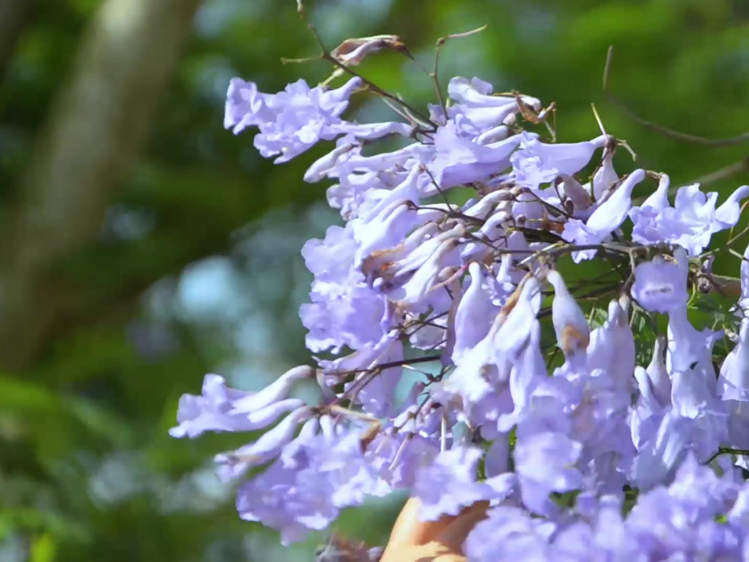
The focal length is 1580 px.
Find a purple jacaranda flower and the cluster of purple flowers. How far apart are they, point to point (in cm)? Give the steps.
Purple jacaranda flower: pixel (503, 364), depth: about 46.6 cm
Cluster of purple flowers: pixel (503, 355), depth: about 46.8 cm
Offset in the image plane: about 0.3 cm
Depth offset = 46.8 - 46.6 = 0.2 cm
Straight-line distance = sqrt(offset in the image plane^2 + depth offset^2) = sqrt(0.3^2 + 0.2^2) = 0.4 cm
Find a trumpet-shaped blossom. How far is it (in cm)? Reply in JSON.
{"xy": [686, 219], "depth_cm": 48.9}
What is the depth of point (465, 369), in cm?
46.9
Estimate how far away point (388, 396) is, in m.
0.53
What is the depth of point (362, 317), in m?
0.51
